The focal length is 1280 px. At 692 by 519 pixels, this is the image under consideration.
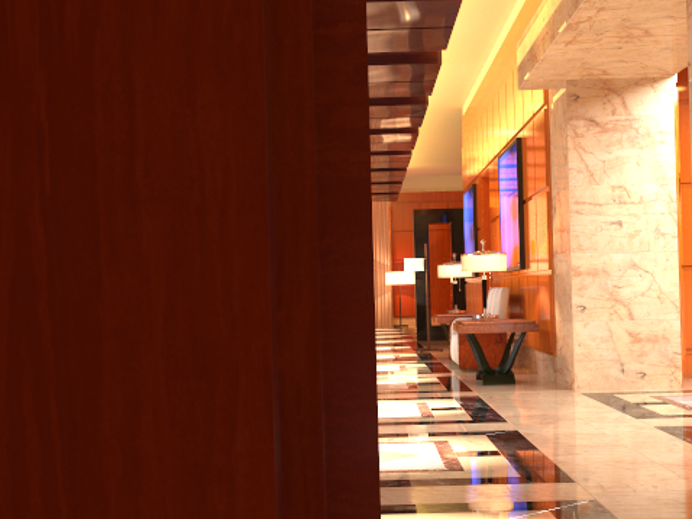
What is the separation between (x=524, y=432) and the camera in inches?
316

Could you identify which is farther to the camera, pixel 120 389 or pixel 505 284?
pixel 505 284

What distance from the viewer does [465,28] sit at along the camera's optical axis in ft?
52.7

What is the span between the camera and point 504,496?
554 cm

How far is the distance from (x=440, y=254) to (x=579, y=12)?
1077 inches

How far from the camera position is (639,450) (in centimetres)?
701

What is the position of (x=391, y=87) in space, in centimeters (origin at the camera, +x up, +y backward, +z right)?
(198, -1488, 53)

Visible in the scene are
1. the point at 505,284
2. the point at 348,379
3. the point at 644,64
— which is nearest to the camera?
the point at 348,379

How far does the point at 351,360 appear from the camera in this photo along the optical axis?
0.60 m

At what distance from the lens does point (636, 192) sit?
11.3m

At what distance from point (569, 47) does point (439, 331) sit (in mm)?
14782

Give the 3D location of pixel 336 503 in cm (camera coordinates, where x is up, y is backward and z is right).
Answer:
(-11, -60, 0)

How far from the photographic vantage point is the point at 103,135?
0.57m

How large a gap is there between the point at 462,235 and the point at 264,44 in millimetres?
23880

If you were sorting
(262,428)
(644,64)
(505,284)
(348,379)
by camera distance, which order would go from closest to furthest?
1. (262,428)
2. (348,379)
3. (644,64)
4. (505,284)

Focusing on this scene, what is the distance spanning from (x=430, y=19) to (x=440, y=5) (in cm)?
55

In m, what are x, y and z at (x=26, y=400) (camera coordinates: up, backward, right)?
(-0.06, -0.57, -0.14)

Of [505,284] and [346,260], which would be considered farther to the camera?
[505,284]

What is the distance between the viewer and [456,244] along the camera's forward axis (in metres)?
24.3

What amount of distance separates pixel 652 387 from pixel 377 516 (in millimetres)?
11023

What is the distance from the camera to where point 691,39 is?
5625mm

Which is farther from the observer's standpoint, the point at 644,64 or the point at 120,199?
the point at 644,64

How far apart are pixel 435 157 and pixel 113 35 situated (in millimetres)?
30666
